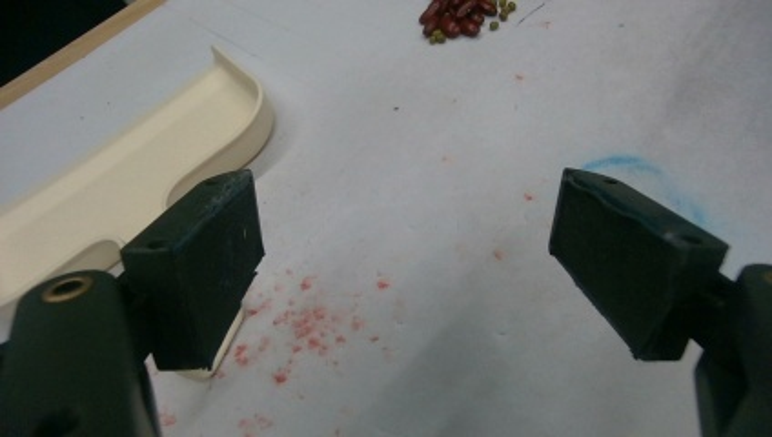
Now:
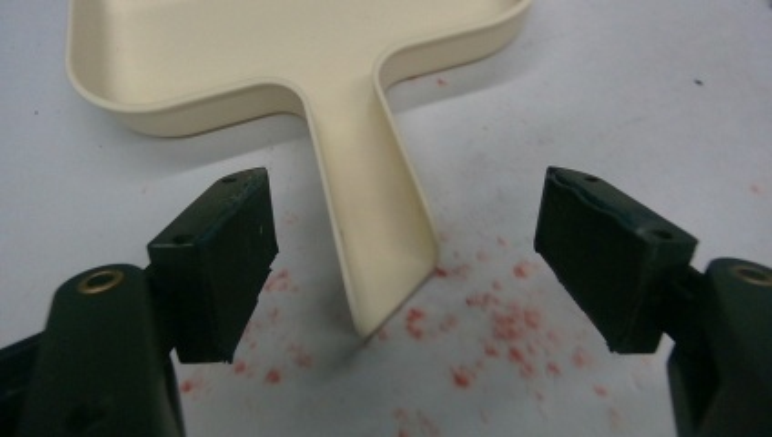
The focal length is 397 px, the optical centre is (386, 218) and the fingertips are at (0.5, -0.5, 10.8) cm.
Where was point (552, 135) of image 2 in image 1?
[310, 186]
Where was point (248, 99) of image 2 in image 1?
[90, 258]
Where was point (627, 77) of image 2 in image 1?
[350, 126]
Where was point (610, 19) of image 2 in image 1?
[332, 94]
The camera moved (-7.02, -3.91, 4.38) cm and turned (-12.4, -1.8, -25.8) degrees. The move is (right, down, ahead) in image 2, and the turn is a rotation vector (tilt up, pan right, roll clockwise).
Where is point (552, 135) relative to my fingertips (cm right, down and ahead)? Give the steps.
Same point in image 1: (310, 186)
Lens distortion: small
With the camera's turn undone = (310, 186) rotated by (12.4, 1.8, 25.8) degrees = (361, 71)
Shift in x = 361 - 552 = -191 px
Pixels from centre = 361 - 386 = -25 px
Depth = (focal length · move right - pixels from centre · move ahead) / shift = (397 · (-7.02) - (-25) · 4.38) / (-191) = (-2786.94 - (-109.5)) / (-191) = -2677.44 / (-191) = 14.0 cm
Right of the camera = (x - centre x) · depth / focal length = (552 - 386) · 14.0 / 397 = 5.9 cm
Down from the camera = (y - centre y) · depth / focal length = (135 - 218) · 14.0 / 397 = -2.9 cm
Offset = (right, down, depth) - fingertips = (5.9, -2.9, 14.0) - (0.5, -0.5, 10.8) = (5.4, -2.4, 3.2) cm
Between the fingers? no
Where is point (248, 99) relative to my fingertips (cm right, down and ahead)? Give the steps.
Same point in image 1: (90, 258)
Lens distortion: small
With the camera's turn undone = (90, 258) rotated by (12.4, 1.8, 25.8) degrees = (129, 42)
Shift in x = 129 - 248 = -119 px
Pixels from centre = 129 - 386 = -257 px
Depth = (focal length · move right - pixels from centre · move ahead) / shift = (397 · (-7.02) - (-257) · 4.38) / (-119) = (-2786.94 - (-1125.66)) / (-119) = -1661.28 / (-119) = 14.0 cm
Right of the camera = (x - centre x) · depth / focal length = (248 - 386) · 14.0 / 397 = -4.9 cm
Down from the camera = (y - centre y) · depth / focal length = (99 - 218) · 14.0 / 397 = -4.2 cm
Offset = (right, down, depth) - fingertips = (-4.9, -4.2, 14.0) - (0.5, -0.5, 10.8) = (-5.4, -3.7, 3.2) cm
Between the fingers? no
